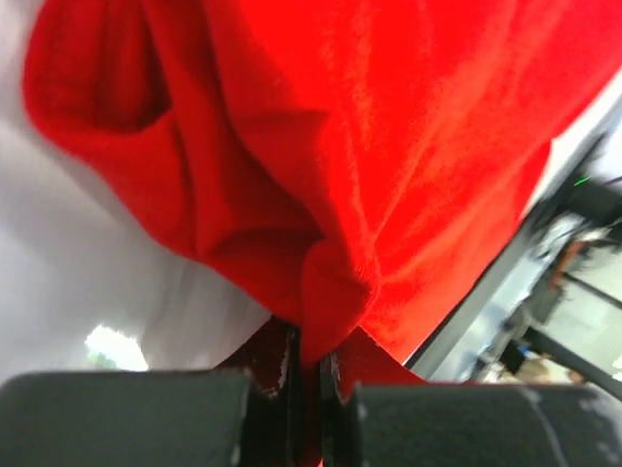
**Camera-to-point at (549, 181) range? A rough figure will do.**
about 0.47 m

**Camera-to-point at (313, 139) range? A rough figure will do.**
about 0.10 m

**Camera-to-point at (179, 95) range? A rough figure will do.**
about 0.09 m

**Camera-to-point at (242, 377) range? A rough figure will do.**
about 0.03 m

